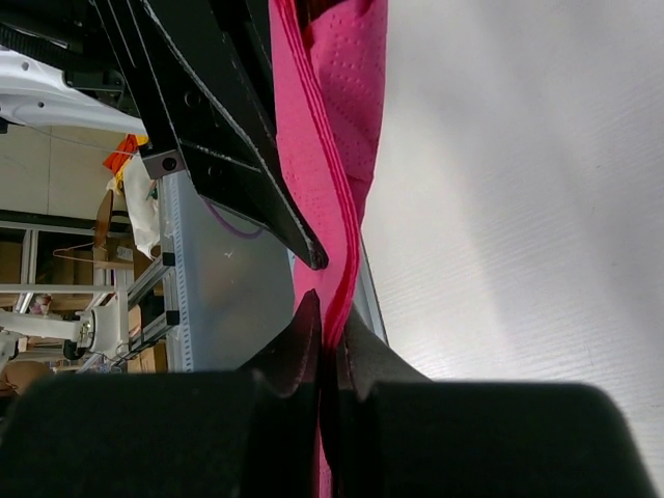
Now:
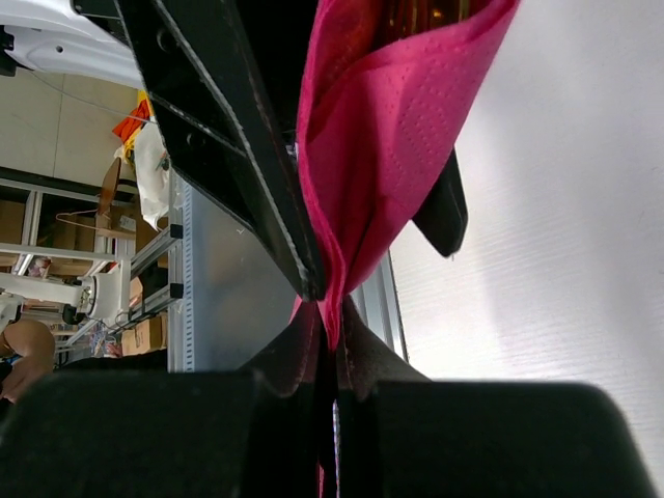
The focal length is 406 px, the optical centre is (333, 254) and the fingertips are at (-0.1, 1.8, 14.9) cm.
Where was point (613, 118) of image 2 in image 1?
[557, 123]
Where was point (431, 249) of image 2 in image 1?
[407, 258]
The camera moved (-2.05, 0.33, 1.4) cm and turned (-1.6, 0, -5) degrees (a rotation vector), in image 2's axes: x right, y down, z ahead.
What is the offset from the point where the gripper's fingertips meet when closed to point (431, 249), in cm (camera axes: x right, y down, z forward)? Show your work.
Match in image 1: (407, 258)
Lens distortion: small
Without the rotation = (407, 258) rotated by (1.6, 0, 5) degrees = (407, 253)
Parallax in x = 407 - 431 = -24 px
Pixels from centre = 407 - 333 = 74 px
Depth = (focal length * move right - pixels from centre * move ahead) / parallax = (406 * (-2.05) - 74 * 1.4) / (-24) = (-832.3 - 103.6) / (-24) = -935.9 / (-24) = 39.0 cm
Right of the camera = (x - centre x) * depth / focal length = (431 - 333) * 39.0 / 406 = 9.4 cm
Down from the camera = (y - centre y) * depth / focal length = (249 - 254) * 39.0 / 406 = -0.5 cm
Offset = (right, down, depth) - fingertips = (9.4, -0.5, 39.0) - (-0.1, 1.8, 14.9) = (9.5, -2.3, 24.1) cm
If I closed now, would that point be between the fingertips? no
